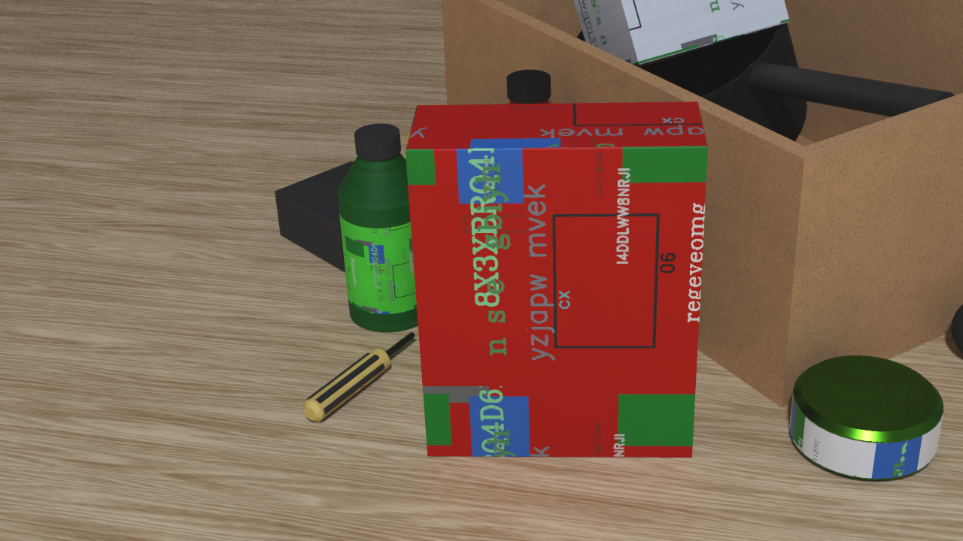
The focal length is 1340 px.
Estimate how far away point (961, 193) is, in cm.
83.8
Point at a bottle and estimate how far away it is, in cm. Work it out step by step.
Position in the image: (378, 233)
Edge pixels: (368, 125), (383, 331)
Span in pixels = sqrt((383 - 368)**2 + (331 - 125)**2) = 207 px
True span ~ 14.3 cm
Distance = focal length * true span / span in pixels = 1340 * 14.3 / 207 = 92.6 cm
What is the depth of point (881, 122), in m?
0.783
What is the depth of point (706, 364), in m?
0.874
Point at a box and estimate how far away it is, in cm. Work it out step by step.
Position in the image: (558, 276)
Edge pixels: (556, 104), (556, 456)
Span in pixels = 456 - 104 = 352 px
True span ~ 20.9 cm
Distance = focal length * true span / span in pixels = 1340 * 20.9 / 352 = 79.6 cm
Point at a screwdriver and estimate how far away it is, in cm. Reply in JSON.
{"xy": [350, 382], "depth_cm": 84.7}
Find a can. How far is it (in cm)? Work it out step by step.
Position in the image: (866, 418)
Edge pixels: (792, 405), (939, 430)
Span in pixels = sqrt((939 - 792)**2 + (430 - 405)**2) = 149 px
True span ~ 8.2 cm
Distance = focal length * true span / span in pixels = 1340 * 8.2 / 149 = 73.7 cm
